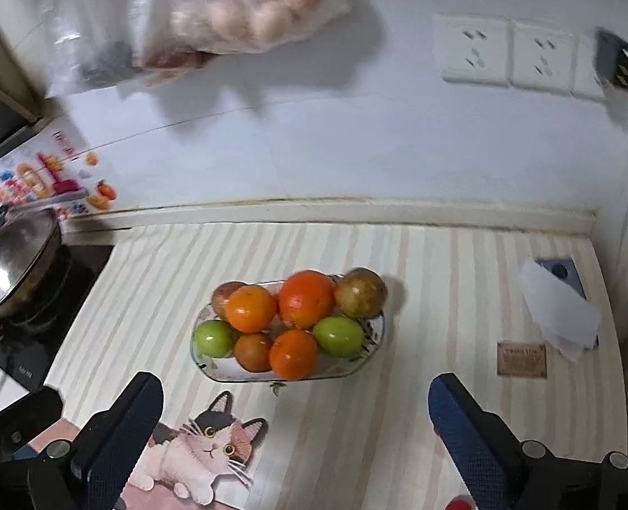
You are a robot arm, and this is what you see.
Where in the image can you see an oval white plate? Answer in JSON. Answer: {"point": [355, 363]}
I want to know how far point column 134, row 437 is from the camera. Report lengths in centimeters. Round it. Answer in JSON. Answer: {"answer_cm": 8}
